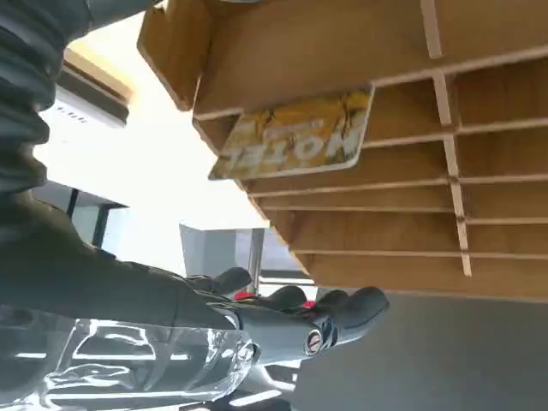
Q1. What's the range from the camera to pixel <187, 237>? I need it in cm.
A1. 168.1 centimeters

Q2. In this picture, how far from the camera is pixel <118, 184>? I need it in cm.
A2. 56.2 centimeters

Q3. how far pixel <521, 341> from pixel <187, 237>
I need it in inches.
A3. 60.2 inches

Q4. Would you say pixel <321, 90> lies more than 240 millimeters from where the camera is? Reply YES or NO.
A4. NO

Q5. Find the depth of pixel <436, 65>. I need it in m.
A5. 0.109 meters

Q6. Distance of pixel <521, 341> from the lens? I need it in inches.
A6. 10.2 inches

